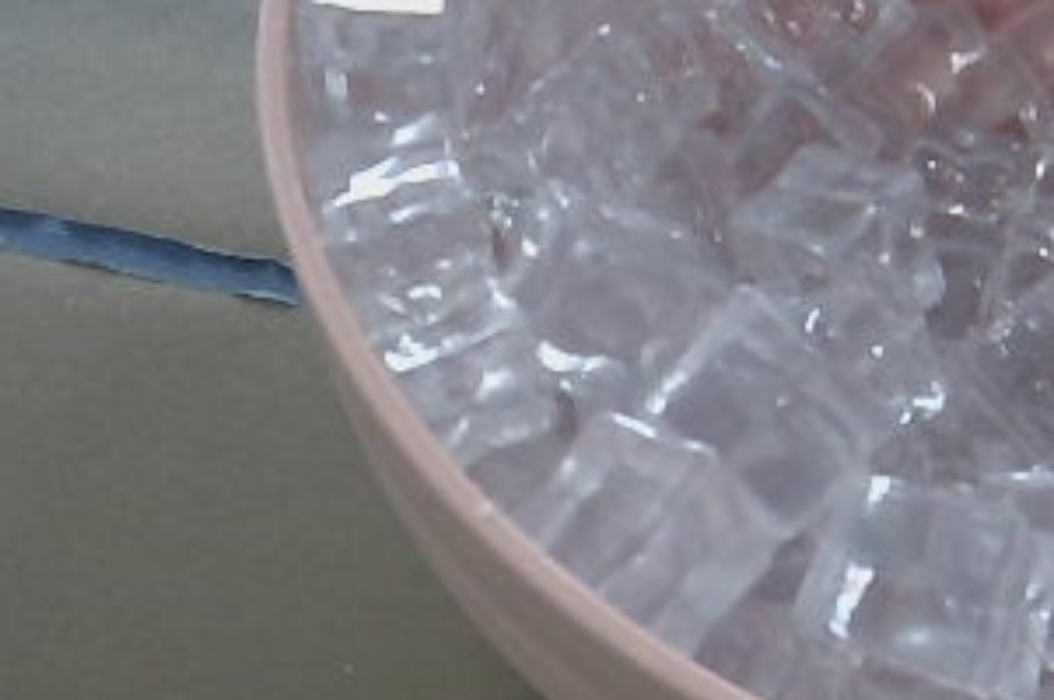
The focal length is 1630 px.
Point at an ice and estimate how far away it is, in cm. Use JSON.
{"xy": [936, 582], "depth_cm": 19.2}
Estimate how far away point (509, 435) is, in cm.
18.9
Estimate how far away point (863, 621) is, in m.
0.188
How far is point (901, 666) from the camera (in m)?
0.186
